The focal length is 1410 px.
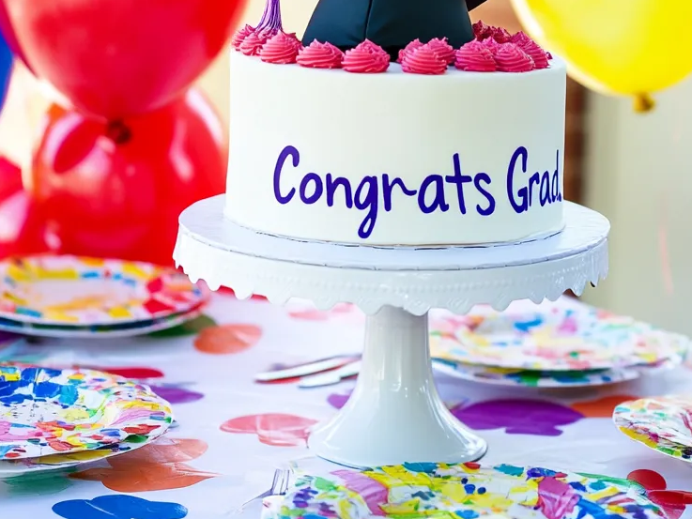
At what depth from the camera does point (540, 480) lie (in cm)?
112

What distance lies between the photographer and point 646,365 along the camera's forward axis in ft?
5.01

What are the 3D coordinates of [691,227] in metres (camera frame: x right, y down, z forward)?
(0.82, -0.08, 3.30)

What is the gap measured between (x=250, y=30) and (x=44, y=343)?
1.74ft

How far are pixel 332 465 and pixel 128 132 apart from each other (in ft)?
2.65

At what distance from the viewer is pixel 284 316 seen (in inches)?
70.6

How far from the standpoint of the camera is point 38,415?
1345 millimetres

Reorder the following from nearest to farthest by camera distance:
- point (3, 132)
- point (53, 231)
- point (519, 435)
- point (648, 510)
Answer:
1. point (648, 510)
2. point (519, 435)
3. point (53, 231)
4. point (3, 132)

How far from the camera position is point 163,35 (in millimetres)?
1750

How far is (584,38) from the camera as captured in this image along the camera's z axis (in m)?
1.79

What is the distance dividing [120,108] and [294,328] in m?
0.36

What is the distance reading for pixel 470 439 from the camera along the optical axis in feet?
4.29

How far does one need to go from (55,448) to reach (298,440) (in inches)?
9.2

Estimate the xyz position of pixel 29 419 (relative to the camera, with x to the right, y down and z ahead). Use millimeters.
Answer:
(-294, 149, 1336)

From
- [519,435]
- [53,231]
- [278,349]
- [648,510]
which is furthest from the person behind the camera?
[53,231]

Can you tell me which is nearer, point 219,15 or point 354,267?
point 354,267

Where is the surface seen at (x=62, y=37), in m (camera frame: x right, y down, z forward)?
(-0.34, -0.27, 1.74)

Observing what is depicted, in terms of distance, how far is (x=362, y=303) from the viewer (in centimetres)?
115

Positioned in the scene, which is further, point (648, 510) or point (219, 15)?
point (219, 15)

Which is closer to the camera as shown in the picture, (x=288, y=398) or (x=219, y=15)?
(x=288, y=398)

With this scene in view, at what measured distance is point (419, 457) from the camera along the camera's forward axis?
125 centimetres

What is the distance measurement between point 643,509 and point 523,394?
0.44m

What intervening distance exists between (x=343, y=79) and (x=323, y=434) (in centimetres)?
34
